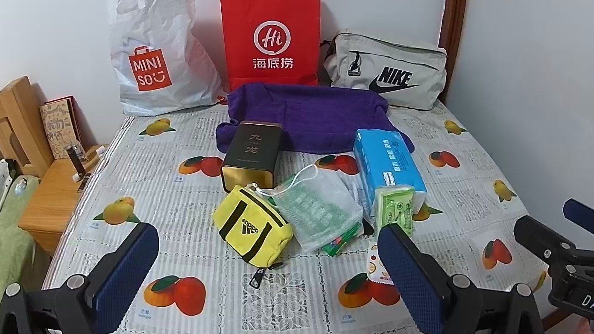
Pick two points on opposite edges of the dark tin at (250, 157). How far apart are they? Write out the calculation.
Real span ≈ 7.9 cm
Endpoints: (225, 154), (276, 162)
Apparent span = √((276 - 225)² + (162 - 154)²) = 52 px
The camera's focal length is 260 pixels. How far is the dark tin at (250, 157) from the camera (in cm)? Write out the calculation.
Depth = focal length × real span / apparent span = 260 × 7.9 / 52 = 39.5 cm
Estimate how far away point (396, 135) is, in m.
0.44
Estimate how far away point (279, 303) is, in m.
0.27
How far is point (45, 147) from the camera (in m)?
0.70
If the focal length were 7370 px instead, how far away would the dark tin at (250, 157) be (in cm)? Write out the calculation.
Depth = focal length × real span / apparent span = 7370 × 7.9 / 52 = 1119.7 cm
